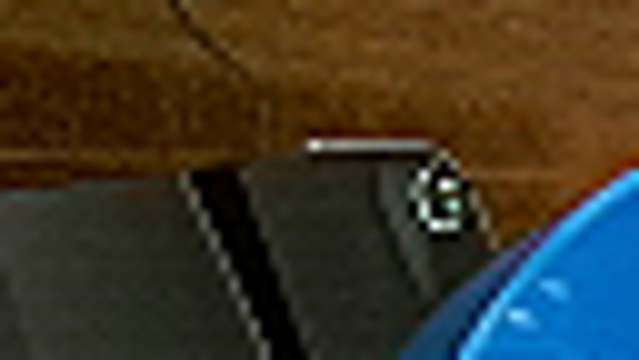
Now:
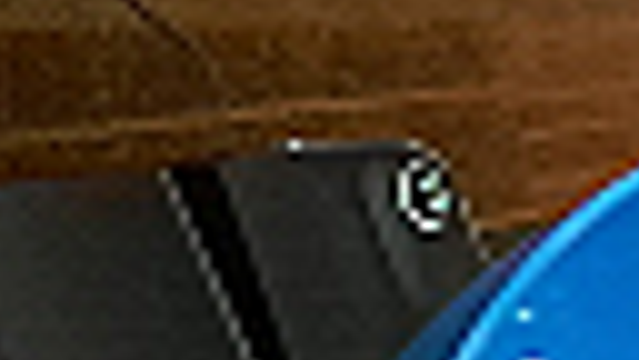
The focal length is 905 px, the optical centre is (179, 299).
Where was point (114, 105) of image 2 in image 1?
[180, 138]
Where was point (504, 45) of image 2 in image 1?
[562, 133]
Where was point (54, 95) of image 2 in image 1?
[125, 121]
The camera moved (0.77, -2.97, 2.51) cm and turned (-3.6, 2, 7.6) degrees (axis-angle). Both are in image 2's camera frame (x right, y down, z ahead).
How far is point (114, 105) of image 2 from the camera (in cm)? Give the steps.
Same point in image 1: (180, 138)
Lens distortion: small
With the camera's turn undone = (180, 138) rotated by (3.6, -2, -7.6) degrees = (123, 82)
Disparity in y = 82 - 105 = -23 px
Pixels from centre = 82 - 299 = -217 px
Depth = (focal length · move down - pixels from centre · move ahead) / disparity = (905 · (-2.97) - (-217) · 2.51) / (-23) = (-2687.85 - (-544.67)) / (-23) = -2143.18 / (-23) = 93.2 cm
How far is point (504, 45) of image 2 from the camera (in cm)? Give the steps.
Same point in image 1: (562, 133)
Lens distortion: small
With the camera's turn undone = (562, 133) rotated by (3.6, -2, -7.6) degrees = (502, 29)
Disparity in y = 29 - 45 = -16 px
Pixels from centre = 29 - 299 = -270 px
Depth = (focal length · move down - pixels from centre · move ahead) / disparity = (905 · (-2.97) - (-270) · 2.51) / (-16) = (-2687.85 - (-677.7)) / (-16) = -2010.15 / (-16) = 125.6 cm
